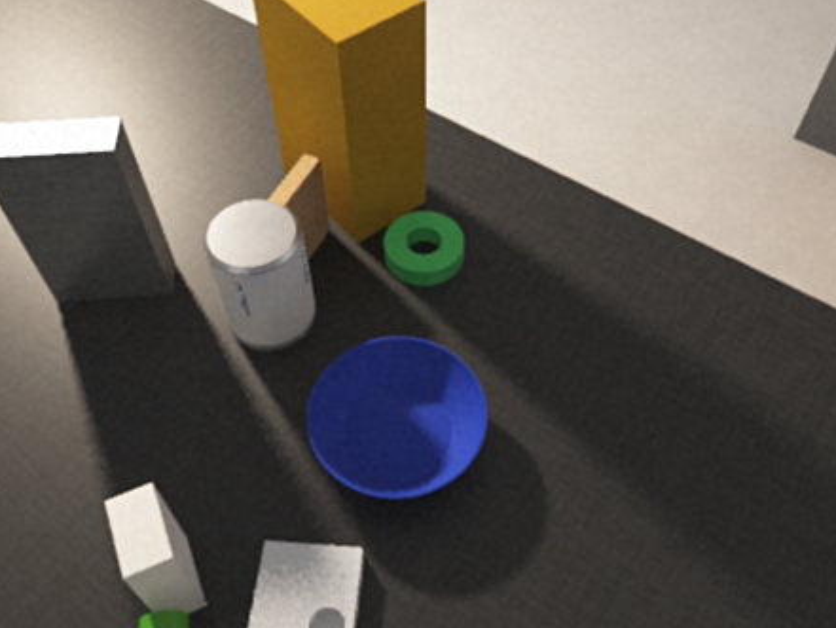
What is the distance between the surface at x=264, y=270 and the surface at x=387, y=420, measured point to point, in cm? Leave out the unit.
15.1
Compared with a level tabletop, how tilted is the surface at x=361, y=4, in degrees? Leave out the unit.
0
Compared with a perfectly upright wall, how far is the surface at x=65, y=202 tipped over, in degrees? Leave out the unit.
0
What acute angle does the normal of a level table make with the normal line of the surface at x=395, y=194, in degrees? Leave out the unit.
90
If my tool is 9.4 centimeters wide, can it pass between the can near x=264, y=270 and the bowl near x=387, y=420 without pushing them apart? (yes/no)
No
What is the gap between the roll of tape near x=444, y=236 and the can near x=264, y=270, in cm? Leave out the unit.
7.4
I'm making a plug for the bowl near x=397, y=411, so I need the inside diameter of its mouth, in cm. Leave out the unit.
13.0
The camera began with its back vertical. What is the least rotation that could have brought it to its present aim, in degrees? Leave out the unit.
55
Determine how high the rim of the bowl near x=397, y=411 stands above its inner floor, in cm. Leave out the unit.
3.0
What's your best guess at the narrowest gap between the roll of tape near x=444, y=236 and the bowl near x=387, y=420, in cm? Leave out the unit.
8.0
